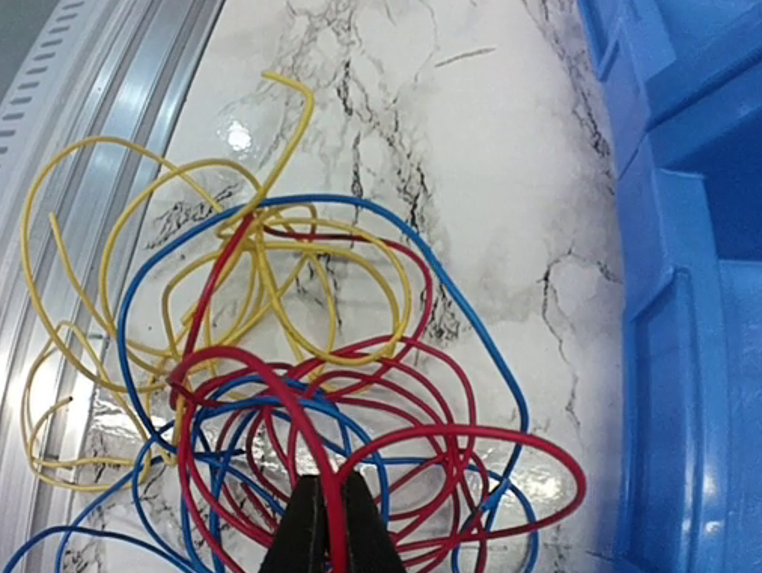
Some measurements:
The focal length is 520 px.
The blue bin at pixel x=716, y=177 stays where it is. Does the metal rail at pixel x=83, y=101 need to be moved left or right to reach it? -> Right
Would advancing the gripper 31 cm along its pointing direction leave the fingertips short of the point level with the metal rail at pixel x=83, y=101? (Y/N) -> N
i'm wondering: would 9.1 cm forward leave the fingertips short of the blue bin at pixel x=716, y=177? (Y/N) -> N
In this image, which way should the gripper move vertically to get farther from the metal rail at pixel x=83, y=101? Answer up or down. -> Down
